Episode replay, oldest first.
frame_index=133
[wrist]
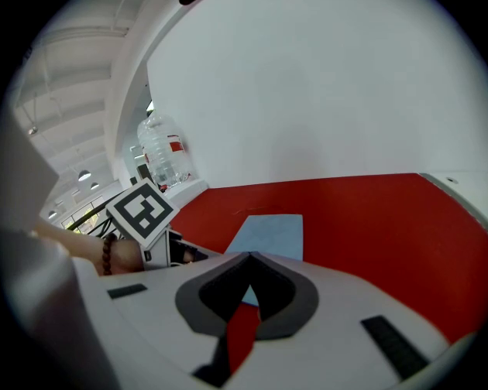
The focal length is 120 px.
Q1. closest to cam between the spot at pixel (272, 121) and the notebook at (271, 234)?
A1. notebook at (271, 234)

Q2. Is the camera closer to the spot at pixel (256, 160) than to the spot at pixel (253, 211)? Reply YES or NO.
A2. NO

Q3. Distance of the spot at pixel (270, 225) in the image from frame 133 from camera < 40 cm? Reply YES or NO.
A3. YES

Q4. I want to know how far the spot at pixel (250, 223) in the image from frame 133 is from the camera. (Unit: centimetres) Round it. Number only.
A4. 30

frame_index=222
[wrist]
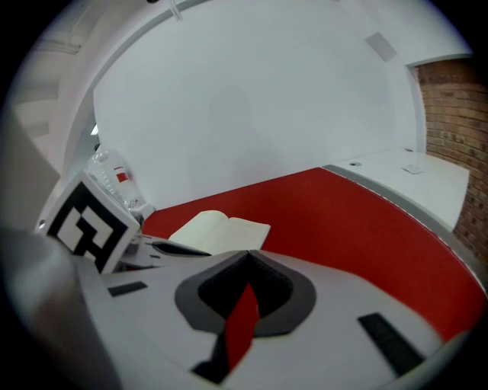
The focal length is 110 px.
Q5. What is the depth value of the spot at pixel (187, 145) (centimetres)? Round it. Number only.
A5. 55

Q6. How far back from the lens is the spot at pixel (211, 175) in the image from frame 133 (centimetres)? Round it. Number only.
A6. 71

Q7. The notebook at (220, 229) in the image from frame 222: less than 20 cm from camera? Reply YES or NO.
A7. NO

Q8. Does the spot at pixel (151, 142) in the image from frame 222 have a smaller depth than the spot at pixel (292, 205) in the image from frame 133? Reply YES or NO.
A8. NO

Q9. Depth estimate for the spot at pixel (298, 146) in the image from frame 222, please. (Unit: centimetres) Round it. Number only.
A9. 53

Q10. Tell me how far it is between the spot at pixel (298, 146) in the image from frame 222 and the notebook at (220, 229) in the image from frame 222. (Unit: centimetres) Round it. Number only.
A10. 52

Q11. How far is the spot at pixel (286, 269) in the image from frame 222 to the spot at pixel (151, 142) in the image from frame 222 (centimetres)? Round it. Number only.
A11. 83

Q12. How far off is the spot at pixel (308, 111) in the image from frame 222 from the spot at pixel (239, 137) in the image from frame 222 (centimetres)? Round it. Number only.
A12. 37

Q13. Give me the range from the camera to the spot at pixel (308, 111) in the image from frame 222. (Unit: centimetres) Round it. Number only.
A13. 46

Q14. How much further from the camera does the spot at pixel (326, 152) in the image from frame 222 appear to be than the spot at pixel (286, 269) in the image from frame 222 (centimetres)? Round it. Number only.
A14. 46

